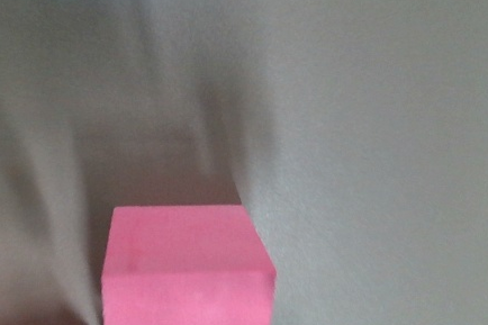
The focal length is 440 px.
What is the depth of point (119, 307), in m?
0.147
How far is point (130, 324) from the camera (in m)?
0.149
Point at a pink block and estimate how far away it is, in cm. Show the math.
Pixel: (189, 274)
Edge pixels: (104, 312), (271, 309)
Span in pixels = sqrt((271 - 104)^2 + (312 - 309)^2) = 167 px
Actual span: about 5.8 cm
Depth = focal length * actual span / span in pixels = 440 * 5.8 / 167 = 15.3 cm
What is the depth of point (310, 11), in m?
0.184
